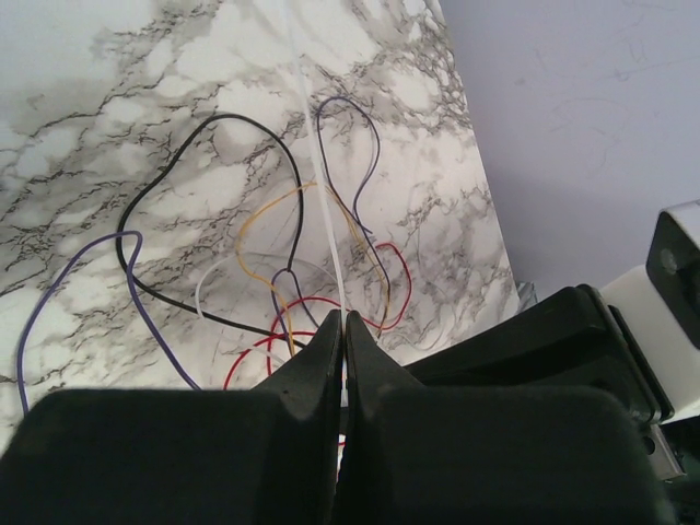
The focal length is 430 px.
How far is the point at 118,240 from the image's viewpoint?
0.223m

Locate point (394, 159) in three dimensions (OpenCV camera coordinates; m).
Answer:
(0.045, -0.107, 0.436)

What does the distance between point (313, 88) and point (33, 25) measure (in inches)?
7.72

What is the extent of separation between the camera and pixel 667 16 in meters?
0.506

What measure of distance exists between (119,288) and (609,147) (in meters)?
0.633

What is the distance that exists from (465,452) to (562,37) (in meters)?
0.684

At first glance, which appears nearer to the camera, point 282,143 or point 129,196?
point 129,196

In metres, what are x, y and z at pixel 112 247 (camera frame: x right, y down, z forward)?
(-0.123, -0.008, 0.220)

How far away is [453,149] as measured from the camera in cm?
54.5

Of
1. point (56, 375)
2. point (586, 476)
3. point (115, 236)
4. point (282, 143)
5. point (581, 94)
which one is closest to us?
point (586, 476)

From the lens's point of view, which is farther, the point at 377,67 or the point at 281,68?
the point at 377,67

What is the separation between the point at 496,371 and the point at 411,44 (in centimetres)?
43.5

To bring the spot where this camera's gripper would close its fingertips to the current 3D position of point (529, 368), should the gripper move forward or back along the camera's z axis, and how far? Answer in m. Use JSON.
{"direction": "forward", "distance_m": 0.026}

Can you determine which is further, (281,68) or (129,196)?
(281,68)

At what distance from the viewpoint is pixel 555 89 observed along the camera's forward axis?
1.963 ft

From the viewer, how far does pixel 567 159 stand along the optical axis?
24.66 inches

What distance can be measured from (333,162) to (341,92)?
7.1 cm

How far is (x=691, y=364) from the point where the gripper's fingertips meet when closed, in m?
0.134

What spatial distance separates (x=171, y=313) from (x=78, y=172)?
86mm

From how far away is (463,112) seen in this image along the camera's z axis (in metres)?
0.584

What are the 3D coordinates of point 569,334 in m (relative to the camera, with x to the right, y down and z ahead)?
(0.088, 0.028, 0.170)

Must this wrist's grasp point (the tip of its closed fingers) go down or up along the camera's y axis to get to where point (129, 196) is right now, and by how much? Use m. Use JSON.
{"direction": "up", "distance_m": 0.054}

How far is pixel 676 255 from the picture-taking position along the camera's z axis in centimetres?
15.1

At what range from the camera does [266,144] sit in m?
0.308

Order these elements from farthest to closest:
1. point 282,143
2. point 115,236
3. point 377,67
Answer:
point 377,67, point 282,143, point 115,236

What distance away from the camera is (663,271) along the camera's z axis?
0.537 feet

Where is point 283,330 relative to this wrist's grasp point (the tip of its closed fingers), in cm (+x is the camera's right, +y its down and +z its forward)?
(-4.0, 2.9, 15.0)
